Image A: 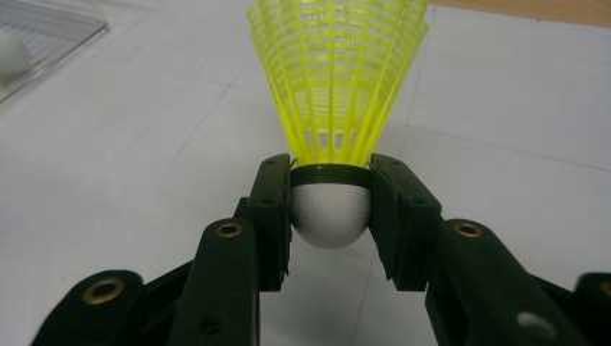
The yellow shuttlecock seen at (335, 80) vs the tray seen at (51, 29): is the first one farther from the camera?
no
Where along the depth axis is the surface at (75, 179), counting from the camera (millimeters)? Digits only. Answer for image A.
172
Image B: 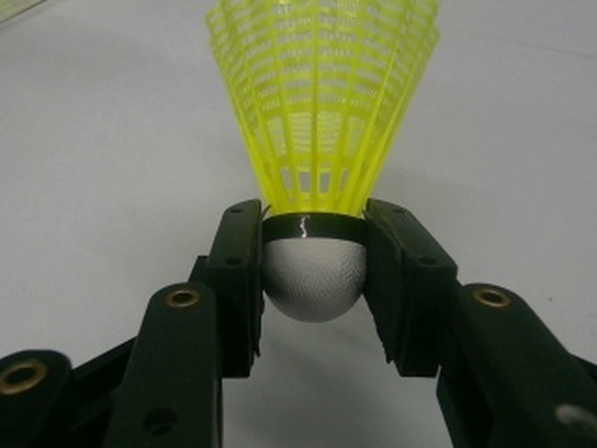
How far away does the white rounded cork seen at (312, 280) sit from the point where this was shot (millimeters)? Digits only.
90
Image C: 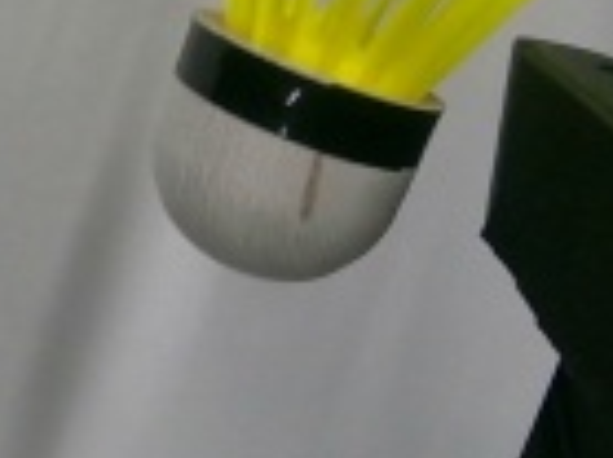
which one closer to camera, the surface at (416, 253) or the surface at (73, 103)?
surface at (73, 103)
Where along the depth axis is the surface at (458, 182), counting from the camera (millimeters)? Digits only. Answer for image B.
180
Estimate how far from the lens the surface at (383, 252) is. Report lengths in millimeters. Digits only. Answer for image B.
88
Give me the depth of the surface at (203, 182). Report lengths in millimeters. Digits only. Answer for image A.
169
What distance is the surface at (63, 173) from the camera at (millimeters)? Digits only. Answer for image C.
176
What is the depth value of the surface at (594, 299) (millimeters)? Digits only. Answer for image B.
146
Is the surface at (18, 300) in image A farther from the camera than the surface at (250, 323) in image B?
yes
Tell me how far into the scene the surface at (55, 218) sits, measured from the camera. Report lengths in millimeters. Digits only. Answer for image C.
177
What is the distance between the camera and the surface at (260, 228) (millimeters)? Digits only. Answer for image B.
96
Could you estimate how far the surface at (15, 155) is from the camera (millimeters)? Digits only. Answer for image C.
172
